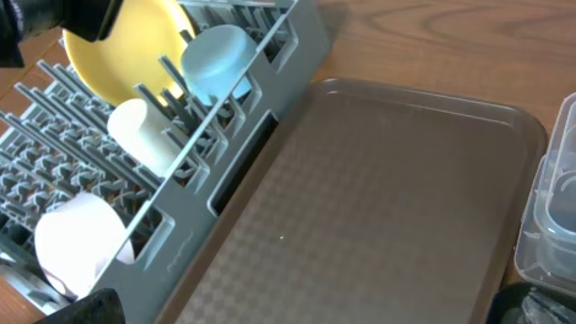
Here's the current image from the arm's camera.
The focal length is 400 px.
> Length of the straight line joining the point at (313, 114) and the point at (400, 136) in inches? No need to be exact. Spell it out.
Five inches.
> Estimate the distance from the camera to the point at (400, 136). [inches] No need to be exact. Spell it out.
Eighteen inches.
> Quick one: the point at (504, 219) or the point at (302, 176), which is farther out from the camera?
The point at (302, 176).
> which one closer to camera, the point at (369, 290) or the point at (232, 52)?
The point at (369, 290).
